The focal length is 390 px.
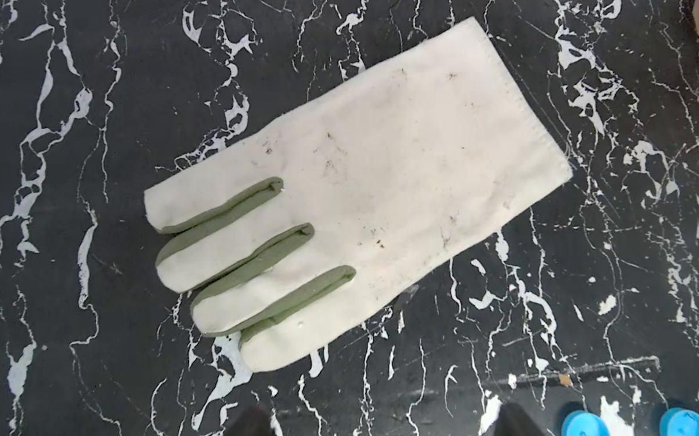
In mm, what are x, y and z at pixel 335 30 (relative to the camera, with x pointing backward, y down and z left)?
(-281, -128, 8)

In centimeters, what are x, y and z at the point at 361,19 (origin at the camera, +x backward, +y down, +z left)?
(-28.2, -13.7, -1.0)

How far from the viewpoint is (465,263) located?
246 millimetres

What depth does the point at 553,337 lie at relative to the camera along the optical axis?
23.4 cm

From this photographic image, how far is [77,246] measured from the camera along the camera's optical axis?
0.264m

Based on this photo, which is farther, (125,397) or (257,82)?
(257,82)

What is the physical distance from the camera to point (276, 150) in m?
0.259

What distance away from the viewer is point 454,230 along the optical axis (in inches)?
9.63

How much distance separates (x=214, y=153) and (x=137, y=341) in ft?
0.388

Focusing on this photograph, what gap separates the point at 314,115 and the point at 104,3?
176 millimetres

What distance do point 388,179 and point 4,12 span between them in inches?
11.69

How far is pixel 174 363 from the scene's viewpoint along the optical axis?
0.812 feet

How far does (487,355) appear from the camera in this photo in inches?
9.26

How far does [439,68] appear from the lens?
0.261 meters

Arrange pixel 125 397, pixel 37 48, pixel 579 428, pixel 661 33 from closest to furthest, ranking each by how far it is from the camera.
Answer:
pixel 579 428 → pixel 125 397 → pixel 661 33 → pixel 37 48

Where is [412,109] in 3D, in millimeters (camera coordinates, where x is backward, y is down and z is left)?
(-257, -69, -43)

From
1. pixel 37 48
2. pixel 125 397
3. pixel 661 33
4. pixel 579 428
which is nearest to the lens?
pixel 579 428

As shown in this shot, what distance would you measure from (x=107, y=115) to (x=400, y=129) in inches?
7.84

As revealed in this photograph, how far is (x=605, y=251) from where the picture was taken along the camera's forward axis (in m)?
0.241

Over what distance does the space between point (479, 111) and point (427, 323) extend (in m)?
0.138

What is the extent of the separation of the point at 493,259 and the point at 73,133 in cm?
29.1

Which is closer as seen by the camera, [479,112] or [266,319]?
[266,319]

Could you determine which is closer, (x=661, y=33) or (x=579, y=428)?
(x=579, y=428)
